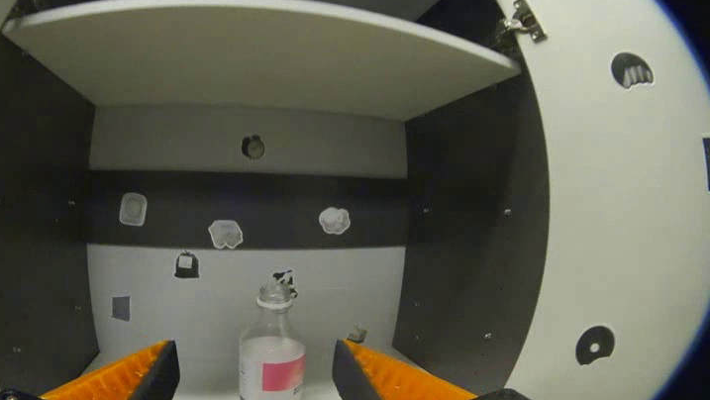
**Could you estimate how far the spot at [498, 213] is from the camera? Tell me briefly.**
About 13.0 inches.

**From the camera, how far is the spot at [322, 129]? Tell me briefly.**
Estimated at 17.7 inches.

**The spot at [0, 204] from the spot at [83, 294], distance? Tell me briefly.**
About 8.7 inches.

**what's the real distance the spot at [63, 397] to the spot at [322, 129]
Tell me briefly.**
Looks like 17.5 inches.

